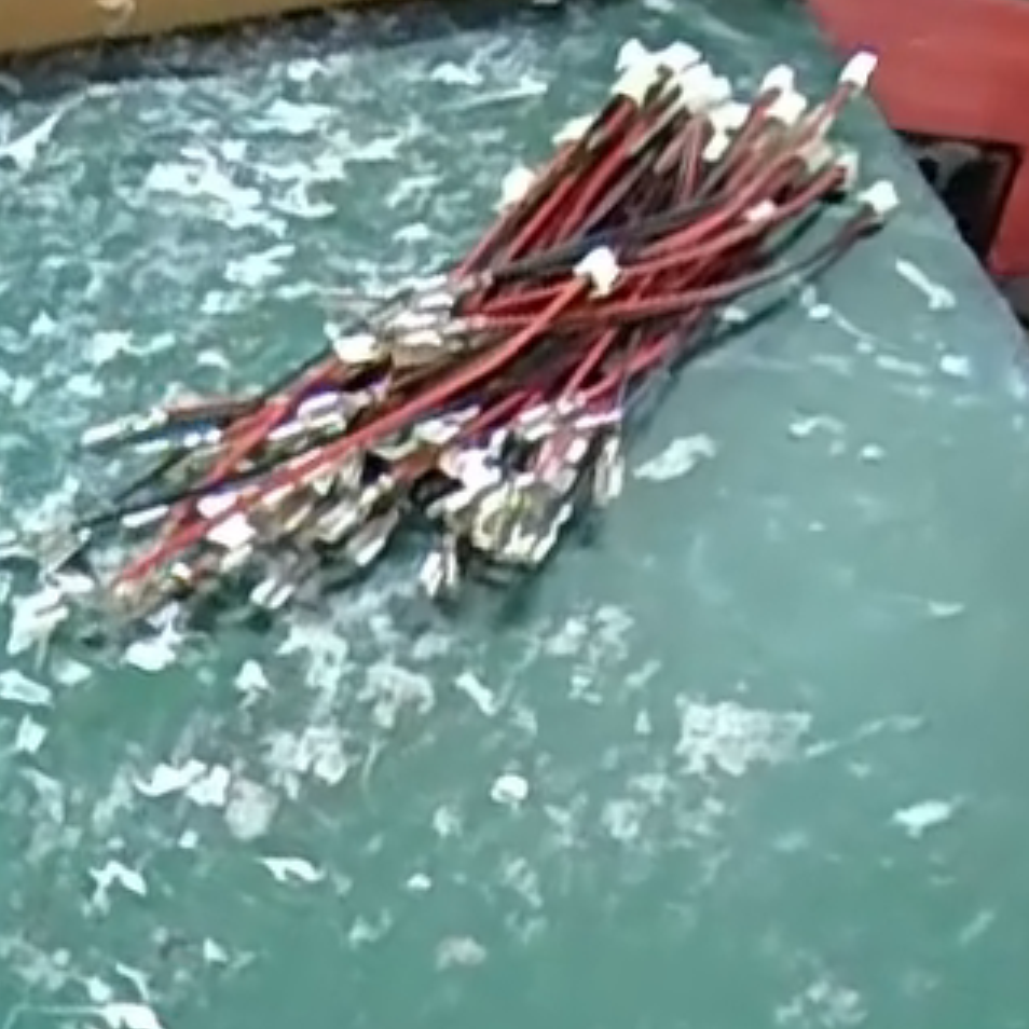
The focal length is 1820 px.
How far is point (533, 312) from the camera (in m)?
0.36
